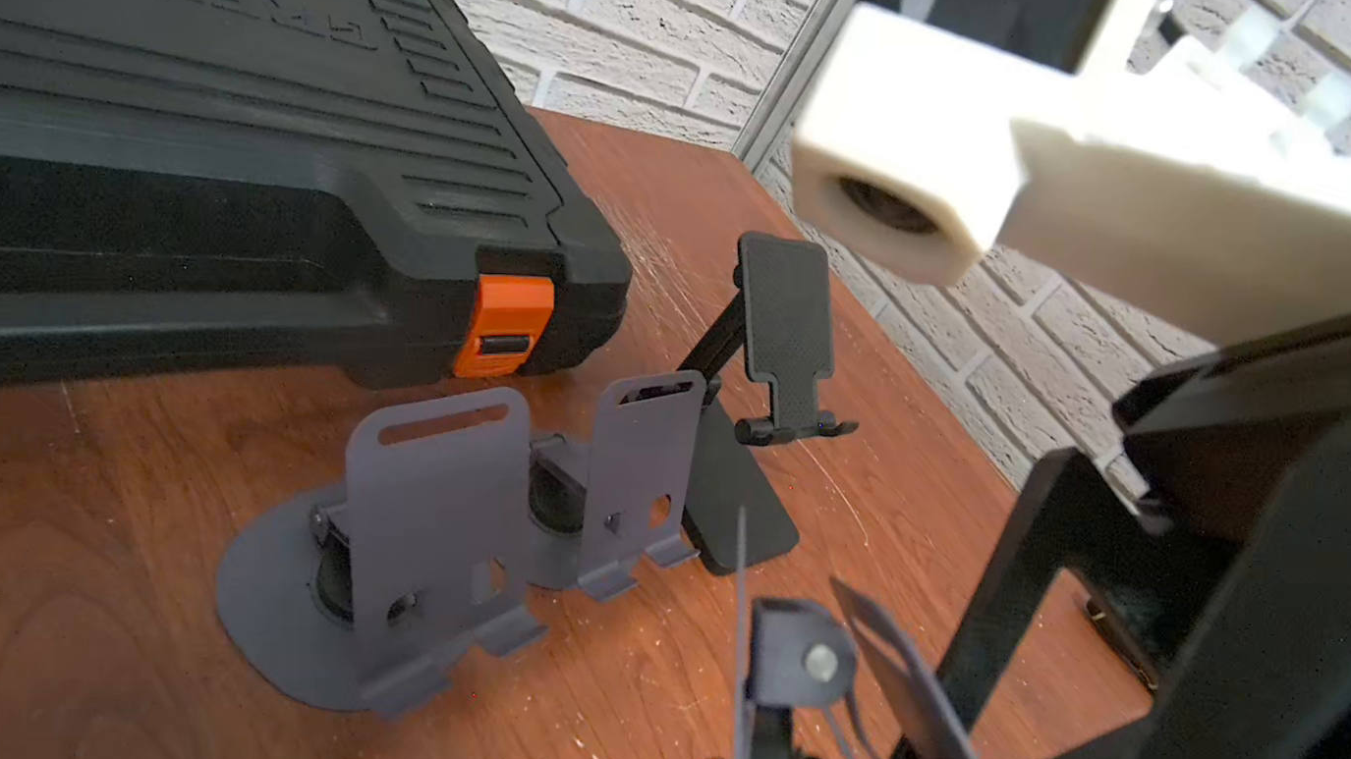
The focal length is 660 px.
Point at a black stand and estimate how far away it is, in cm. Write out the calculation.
Location: (777, 319)
Endpoints: (765, 234), (771, 557)
Size in the image = √((771 - 765)² + (557 - 234)²) = 323 px
Real size ≈ 16.6 cm
Depth = focal length × real size / size in the image = 660 × 16.6 / 323 = 33.9 cm
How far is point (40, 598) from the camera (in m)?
0.190
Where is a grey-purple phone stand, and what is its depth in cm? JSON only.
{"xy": [423, 515], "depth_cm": 19.8}
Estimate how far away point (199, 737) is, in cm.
19.1
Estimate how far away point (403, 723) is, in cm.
22.2
